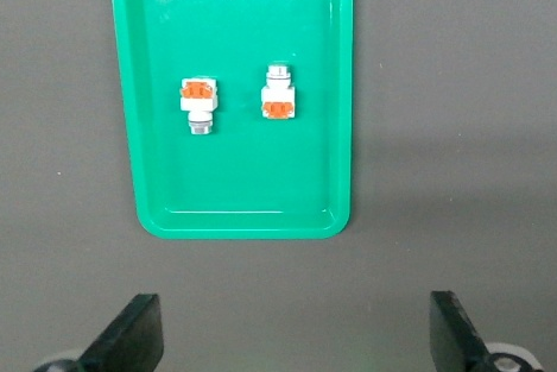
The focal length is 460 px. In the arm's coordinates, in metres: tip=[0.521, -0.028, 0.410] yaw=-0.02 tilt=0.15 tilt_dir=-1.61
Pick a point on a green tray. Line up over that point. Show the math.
Green tray: pixel (216, 18)
Going straight down, the gripper lands at: (318, 120)
Offset right in the image ≈ -0.115 m
Offset up in the image ≈ 0.124 m
Image right, in the arm's axes = (cos(yaw), sin(yaw)) = (cos(-0.02), sin(-0.02)) = (1.000, -0.020)
Image up, in the arm's axes = (-sin(yaw), cos(yaw)) = (0.020, 1.000)
Move = offset right × image right + offset up × image up = -0.115 × (1.000, -0.020) + 0.124 × (0.020, 1.000) = (-0.113, 0.126) m
Goal = tip + move = (0.521, -0.028) + (-0.113, 0.126) = (0.408, 0.098) m
Distance to move = √((-0.113)² + 0.126²) = 0.169 m
Lined up already (within 0.02 m)? 0.169 ≥ 0.02, so no
